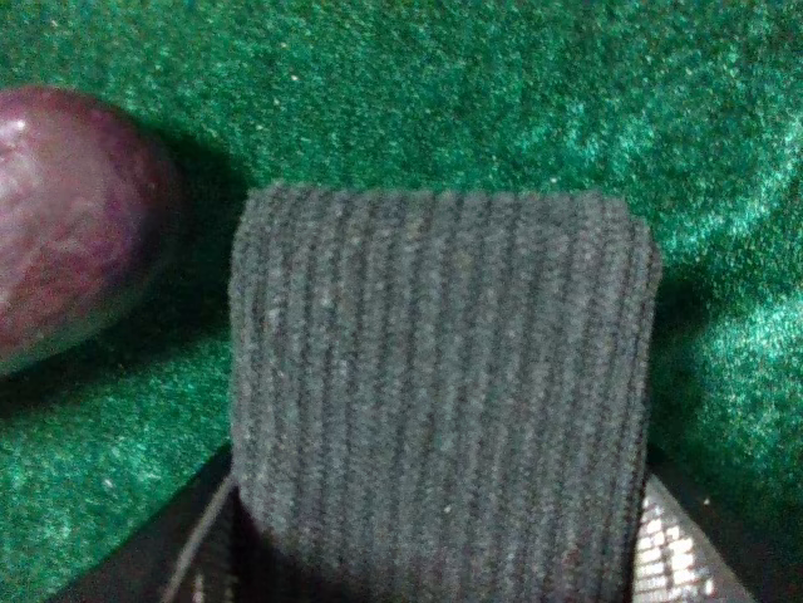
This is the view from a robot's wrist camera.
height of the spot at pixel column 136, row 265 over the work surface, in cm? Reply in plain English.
Relative to the work surface, the height of the spot at pixel column 136, row 265 is 3 cm.
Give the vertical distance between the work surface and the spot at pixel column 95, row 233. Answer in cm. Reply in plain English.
Measured up from the work surface, the spot at pixel column 95, row 233 is at 3 cm.
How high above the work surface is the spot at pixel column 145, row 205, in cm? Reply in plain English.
Relative to the work surface, the height of the spot at pixel column 145, row 205 is 3 cm.
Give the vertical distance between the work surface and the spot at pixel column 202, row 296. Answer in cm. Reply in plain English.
The spot at pixel column 202, row 296 is 0 cm above the work surface.
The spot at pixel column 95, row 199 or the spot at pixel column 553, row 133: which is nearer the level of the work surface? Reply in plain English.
Of the spot at pixel column 95, row 199 and the spot at pixel column 553, row 133, the spot at pixel column 553, row 133 is lower.
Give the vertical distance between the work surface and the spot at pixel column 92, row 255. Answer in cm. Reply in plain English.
Measured up from the work surface, the spot at pixel column 92, row 255 is at 3 cm.
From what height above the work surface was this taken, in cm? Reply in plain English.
The camera is 14 cm above the work surface.
